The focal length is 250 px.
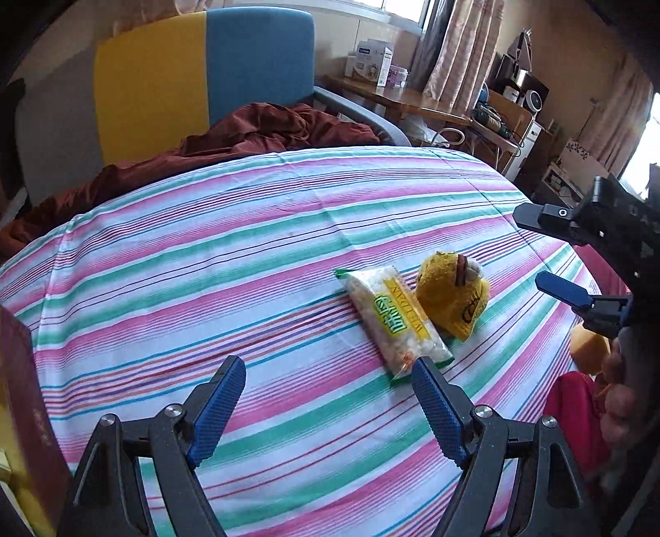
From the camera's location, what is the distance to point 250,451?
0.134m

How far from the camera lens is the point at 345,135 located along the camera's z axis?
0.511m

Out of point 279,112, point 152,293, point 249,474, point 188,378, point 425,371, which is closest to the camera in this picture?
point 425,371

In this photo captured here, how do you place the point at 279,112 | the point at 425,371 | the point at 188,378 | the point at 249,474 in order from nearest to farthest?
1. the point at 425,371
2. the point at 249,474
3. the point at 188,378
4. the point at 279,112

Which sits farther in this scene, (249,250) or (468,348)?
(249,250)

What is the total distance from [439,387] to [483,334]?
0.164 m

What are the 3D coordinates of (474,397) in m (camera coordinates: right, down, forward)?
(0.122, 0.091, 0.173)

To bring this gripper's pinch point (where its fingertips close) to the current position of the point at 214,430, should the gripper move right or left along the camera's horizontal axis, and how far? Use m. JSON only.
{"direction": "left", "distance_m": 0.041}

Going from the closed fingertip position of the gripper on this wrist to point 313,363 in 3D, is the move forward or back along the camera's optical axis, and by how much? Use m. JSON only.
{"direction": "forward", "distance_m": 0.048}

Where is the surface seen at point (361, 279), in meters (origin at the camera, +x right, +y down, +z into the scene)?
(0.028, -0.008, 0.207)

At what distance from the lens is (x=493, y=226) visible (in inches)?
13.10

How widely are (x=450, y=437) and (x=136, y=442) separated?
0.347ft

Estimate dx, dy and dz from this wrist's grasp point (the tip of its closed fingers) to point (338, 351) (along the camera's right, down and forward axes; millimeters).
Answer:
(8, 12, 56)

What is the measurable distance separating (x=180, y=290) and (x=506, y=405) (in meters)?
0.308

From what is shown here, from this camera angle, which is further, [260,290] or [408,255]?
[408,255]

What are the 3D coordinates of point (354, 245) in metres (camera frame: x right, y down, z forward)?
(0.027, -0.044, 0.254)

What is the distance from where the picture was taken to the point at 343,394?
167 millimetres

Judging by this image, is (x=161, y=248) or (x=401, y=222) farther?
(x=401, y=222)

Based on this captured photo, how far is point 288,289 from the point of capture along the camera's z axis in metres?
0.212

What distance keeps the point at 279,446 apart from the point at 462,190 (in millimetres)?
455

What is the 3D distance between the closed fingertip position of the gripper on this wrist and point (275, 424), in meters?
0.066

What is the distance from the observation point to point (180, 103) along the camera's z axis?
52.0 centimetres

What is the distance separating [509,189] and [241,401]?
2.171 ft

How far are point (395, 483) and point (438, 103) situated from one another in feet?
4.713

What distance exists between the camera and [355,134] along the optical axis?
512mm

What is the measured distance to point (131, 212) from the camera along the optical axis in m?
0.238

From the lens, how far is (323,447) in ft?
0.469
